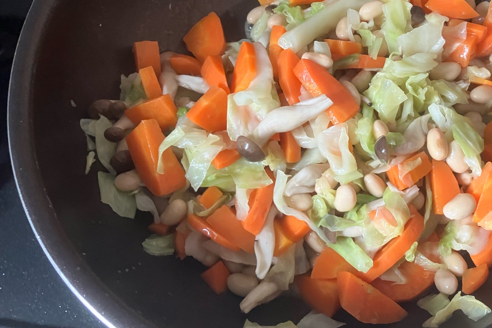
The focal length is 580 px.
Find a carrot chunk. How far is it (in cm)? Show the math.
Location: (149, 159)
Opposite edges: (137, 126), (171, 191)
Span in the image = √((171 - 137)² + (191 - 126)²) = 73 px
Real span ≈ 3.4 cm
Depth = focal length × real span / span in the image = 580 × 3.4 / 73 = 27.0 cm
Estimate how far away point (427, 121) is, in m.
0.269
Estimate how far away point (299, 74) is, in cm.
26.3
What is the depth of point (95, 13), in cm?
26.7
